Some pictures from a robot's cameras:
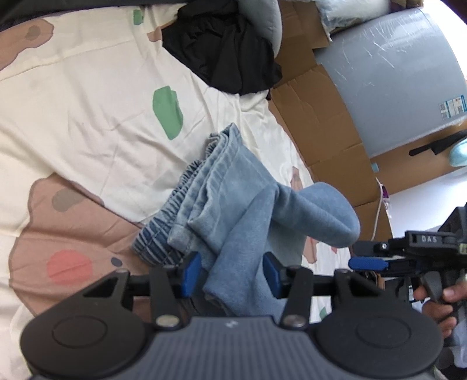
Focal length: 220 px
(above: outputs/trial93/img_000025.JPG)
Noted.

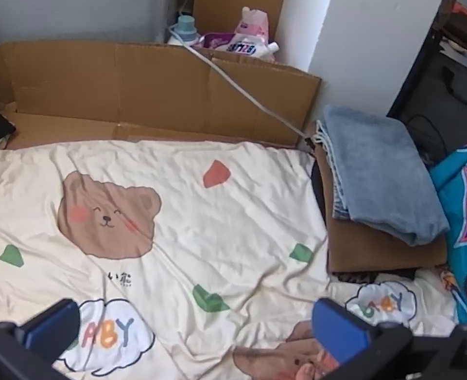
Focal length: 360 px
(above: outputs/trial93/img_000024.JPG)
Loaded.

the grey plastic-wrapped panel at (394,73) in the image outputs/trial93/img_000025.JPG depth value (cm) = 48.4
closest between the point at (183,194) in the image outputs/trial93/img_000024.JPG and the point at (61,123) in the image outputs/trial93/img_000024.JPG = point at (183,194) in the image outputs/trial93/img_000024.JPG
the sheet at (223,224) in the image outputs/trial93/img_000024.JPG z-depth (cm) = 71.9
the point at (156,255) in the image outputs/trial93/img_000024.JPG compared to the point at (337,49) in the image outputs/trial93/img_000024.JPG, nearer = point at (156,255) in the image outputs/trial93/img_000024.JPG
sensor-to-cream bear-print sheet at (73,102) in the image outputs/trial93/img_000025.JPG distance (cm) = 16.4
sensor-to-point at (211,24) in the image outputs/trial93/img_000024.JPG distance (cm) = 106.0
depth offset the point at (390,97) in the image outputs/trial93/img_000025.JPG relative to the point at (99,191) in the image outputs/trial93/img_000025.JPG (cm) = 36.2
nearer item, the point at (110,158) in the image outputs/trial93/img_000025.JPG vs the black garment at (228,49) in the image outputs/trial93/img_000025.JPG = point at (110,158) in the image outputs/trial93/img_000025.JPG
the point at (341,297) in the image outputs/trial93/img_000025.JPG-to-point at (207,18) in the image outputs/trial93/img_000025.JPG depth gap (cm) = 24.1
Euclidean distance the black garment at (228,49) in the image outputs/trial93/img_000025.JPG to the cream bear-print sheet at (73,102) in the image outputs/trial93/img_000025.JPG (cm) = 30.3
